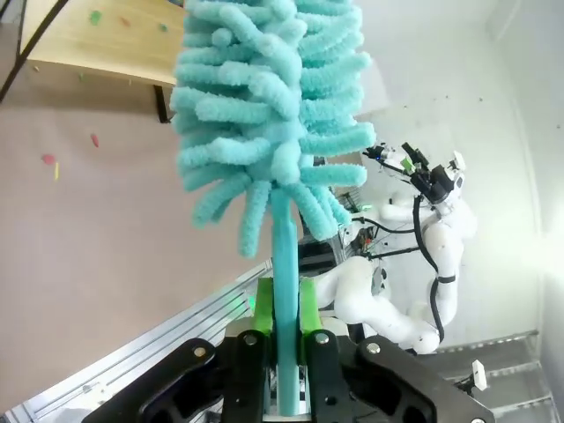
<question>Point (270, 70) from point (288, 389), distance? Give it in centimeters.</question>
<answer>13</answer>
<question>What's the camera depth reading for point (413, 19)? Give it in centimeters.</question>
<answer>260</answer>
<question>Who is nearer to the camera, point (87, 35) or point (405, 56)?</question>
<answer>point (87, 35)</answer>
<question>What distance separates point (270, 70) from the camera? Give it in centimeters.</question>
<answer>10</answer>
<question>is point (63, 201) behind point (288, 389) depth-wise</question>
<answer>Yes</answer>
